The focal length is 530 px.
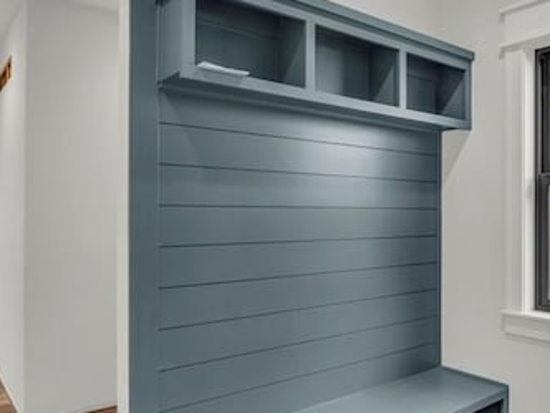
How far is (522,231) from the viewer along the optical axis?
2.24 meters

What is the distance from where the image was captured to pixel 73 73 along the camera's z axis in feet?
12.8

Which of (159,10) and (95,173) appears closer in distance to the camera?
(159,10)

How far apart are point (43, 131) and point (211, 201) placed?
232 centimetres

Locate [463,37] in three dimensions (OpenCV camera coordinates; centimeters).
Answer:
(94, -84, 251)

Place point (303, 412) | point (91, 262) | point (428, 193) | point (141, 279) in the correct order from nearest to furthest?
point (141, 279) → point (303, 412) → point (428, 193) → point (91, 262)

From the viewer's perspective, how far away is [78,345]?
3.94m

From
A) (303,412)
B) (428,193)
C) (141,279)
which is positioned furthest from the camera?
(428,193)

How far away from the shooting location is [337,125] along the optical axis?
7.40ft

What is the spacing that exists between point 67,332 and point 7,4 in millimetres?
2336

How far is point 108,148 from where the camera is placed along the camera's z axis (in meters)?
4.09

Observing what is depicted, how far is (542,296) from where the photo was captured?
88.1 inches

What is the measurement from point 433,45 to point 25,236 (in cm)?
290

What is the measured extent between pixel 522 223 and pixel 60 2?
3352 millimetres

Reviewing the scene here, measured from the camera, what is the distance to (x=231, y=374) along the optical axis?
6.53 ft

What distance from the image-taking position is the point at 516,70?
225 centimetres

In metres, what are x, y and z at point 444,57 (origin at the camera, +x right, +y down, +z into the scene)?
(0.78, -0.68, 2.33)

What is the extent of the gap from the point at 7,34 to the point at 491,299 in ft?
14.1

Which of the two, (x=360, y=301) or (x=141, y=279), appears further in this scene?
(x=360, y=301)

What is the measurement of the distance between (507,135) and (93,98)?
292 centimetres

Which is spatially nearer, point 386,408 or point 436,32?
point 386,408

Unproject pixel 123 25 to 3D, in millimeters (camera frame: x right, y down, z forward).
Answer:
(-496, -607, 1873)

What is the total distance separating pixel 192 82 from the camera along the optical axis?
1.76 m
